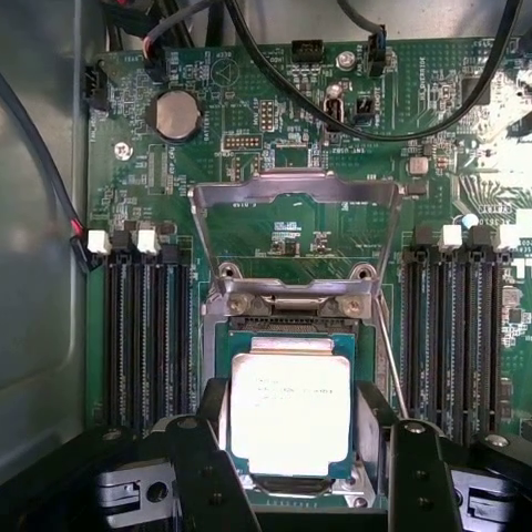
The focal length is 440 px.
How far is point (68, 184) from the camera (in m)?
0.181
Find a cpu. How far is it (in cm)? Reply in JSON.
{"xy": [292, 408], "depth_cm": 14.3}
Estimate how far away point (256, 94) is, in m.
0.184
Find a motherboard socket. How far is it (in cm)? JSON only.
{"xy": [292, 311], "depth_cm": 17.7}
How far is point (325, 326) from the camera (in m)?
0.174
